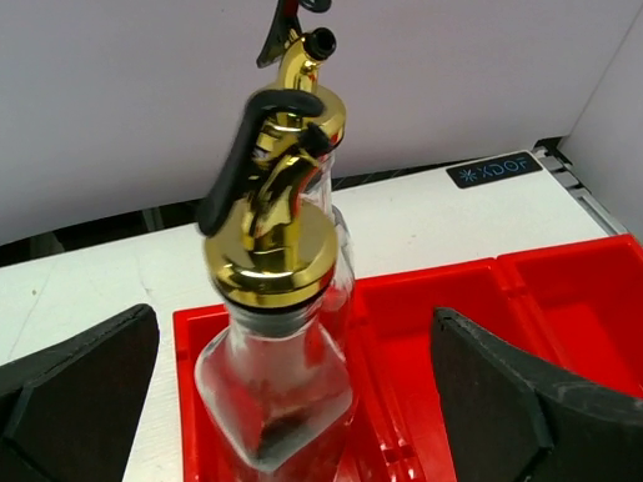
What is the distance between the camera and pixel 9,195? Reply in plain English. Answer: The depth is 43.6 cm.
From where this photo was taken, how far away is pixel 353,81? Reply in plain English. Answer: Estimated at 46.0 cm.
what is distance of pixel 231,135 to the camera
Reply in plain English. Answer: Pixel 231,135 sits about 47.0 cm away.
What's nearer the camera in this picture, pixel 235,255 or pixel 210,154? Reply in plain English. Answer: Pixel 235,255 is nearer.
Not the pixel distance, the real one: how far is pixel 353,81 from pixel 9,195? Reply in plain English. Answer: 33.2 cm
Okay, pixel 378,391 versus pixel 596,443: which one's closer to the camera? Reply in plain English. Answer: That's pixel 596,443.
